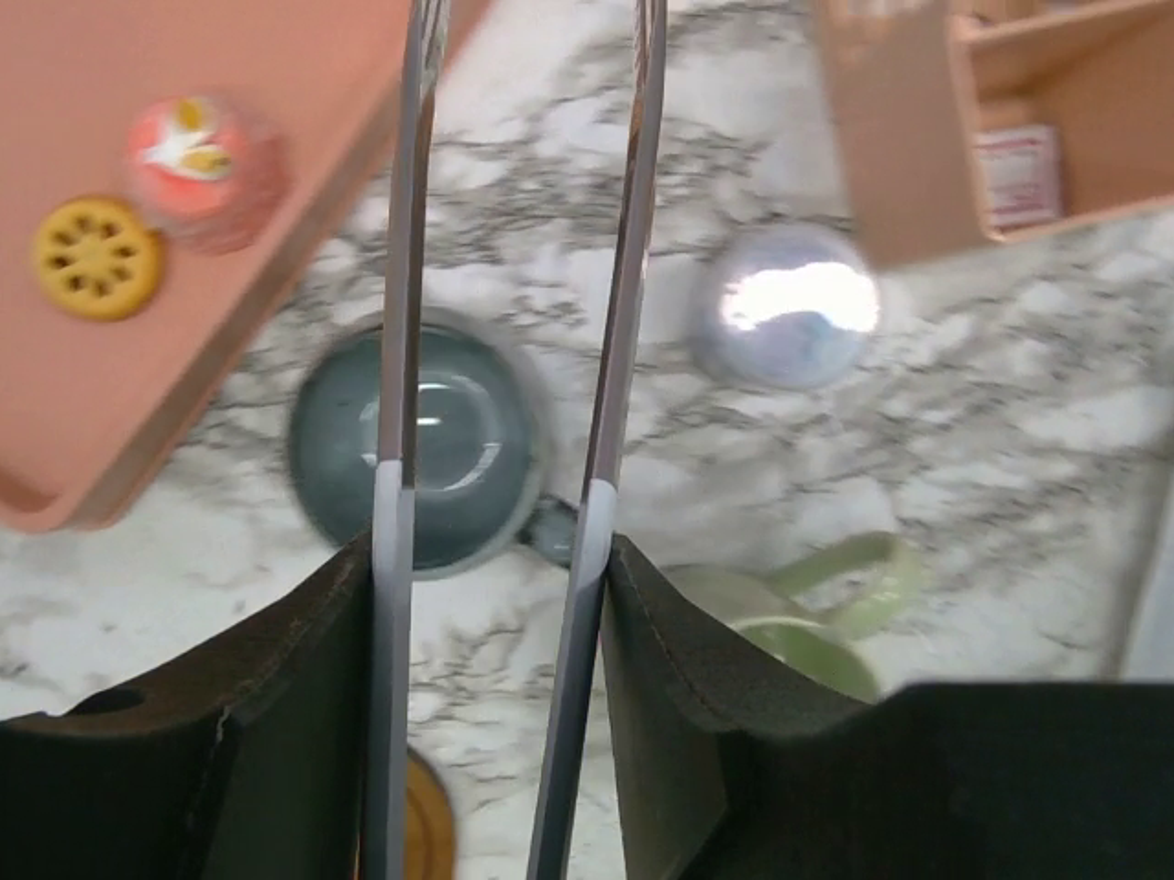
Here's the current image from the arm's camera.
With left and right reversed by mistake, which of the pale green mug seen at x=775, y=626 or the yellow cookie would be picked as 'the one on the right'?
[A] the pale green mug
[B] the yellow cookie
B
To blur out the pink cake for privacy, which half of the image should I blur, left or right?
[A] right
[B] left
B
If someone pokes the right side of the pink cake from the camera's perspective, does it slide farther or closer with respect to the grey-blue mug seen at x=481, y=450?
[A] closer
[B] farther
B
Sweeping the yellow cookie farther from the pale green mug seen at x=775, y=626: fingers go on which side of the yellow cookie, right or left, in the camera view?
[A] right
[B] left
A
